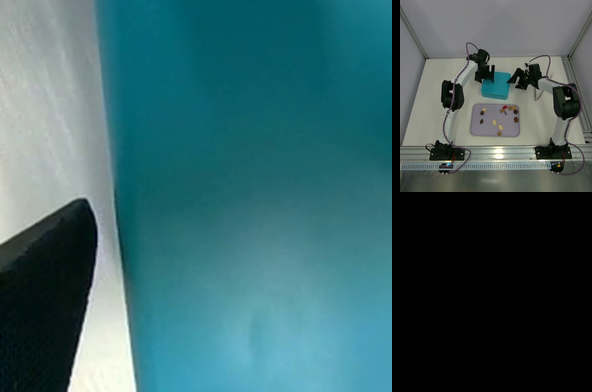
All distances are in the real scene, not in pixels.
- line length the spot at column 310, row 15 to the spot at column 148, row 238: 2.0 in
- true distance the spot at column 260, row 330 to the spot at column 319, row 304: 0.5 in
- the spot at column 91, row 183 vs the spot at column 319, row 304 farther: the spot at column 91, row 183
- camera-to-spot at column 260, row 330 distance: 6.0 in
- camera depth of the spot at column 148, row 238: 5.3 in
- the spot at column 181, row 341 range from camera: 6.0 in
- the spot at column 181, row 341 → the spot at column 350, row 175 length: 2.0 in
